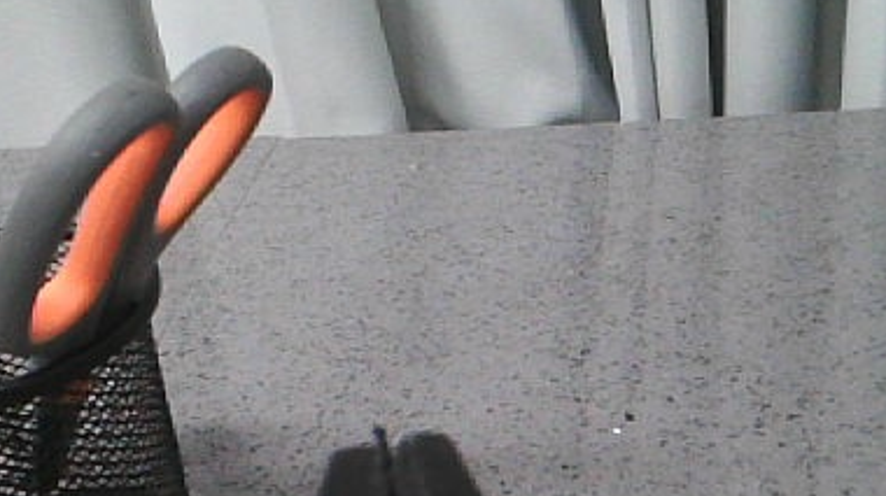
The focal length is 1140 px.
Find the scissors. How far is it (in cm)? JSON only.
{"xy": [145, 150], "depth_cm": 21.4}
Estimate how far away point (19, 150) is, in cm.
65.0
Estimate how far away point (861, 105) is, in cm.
58.7
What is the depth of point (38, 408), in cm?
25.8
